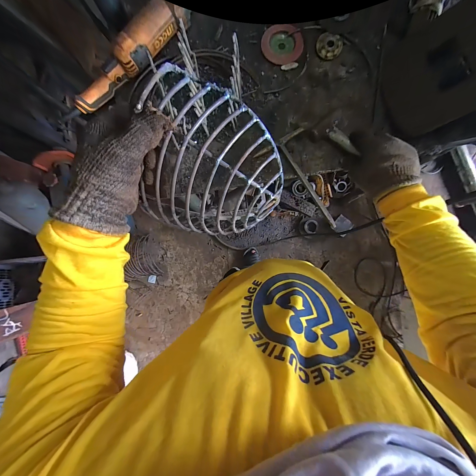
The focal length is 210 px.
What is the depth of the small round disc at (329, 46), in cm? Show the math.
Edge pixels: (328, 32), (328, 60)
Real size ≈ 6.2 cm
Size in the image = 60 − 32 = 28 px
Distance from the camera = focal length × real size / size in the image = 210 × 6.2 / 28 = 46.5 cm
